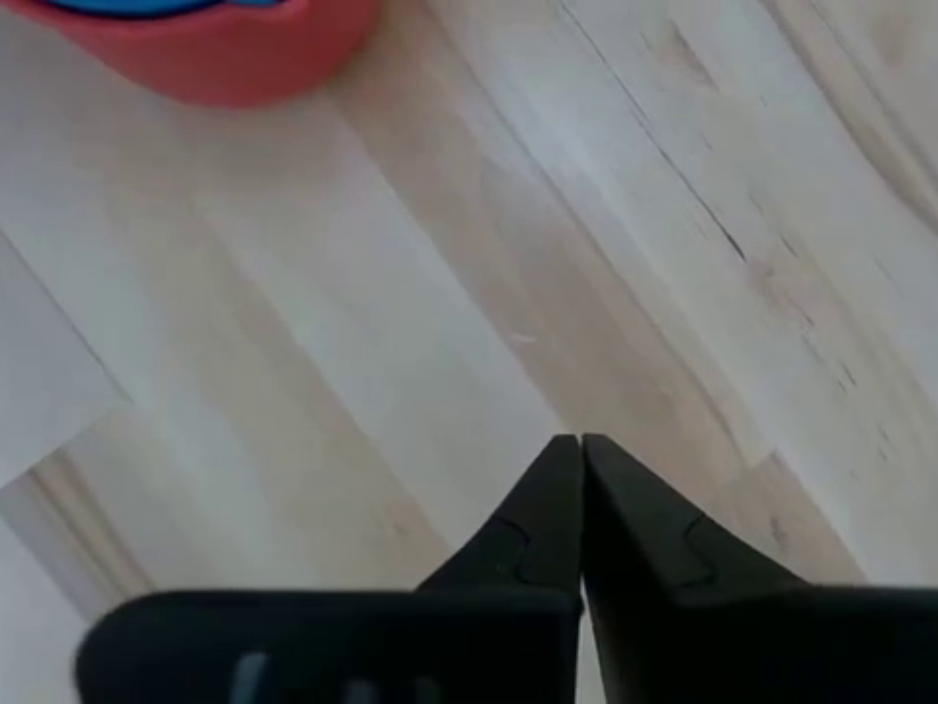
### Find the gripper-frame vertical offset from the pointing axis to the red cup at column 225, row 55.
6.8 cm up.

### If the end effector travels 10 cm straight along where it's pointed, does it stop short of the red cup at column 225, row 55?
No.

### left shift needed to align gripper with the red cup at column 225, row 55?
Yes.

